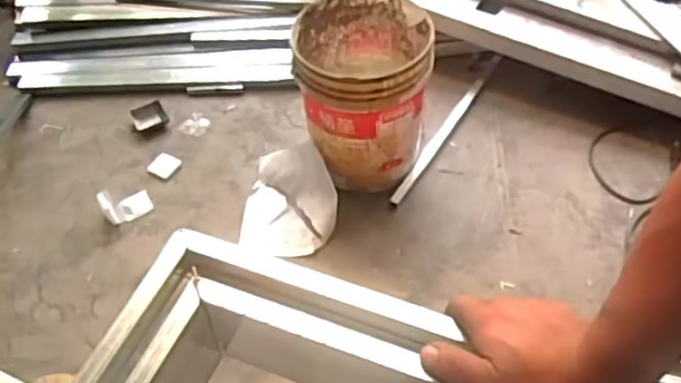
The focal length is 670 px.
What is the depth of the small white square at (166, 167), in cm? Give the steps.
Edge pixels: (173, 156), (155, 176)
Physical span ≈ 7.0 cm
Apparent span = √((173 − 155)² + (176 − 156)²) = 27 px
Distance = focal length × physical span / apparent span = 670 × 7.0 / 27 = 173.7 cm
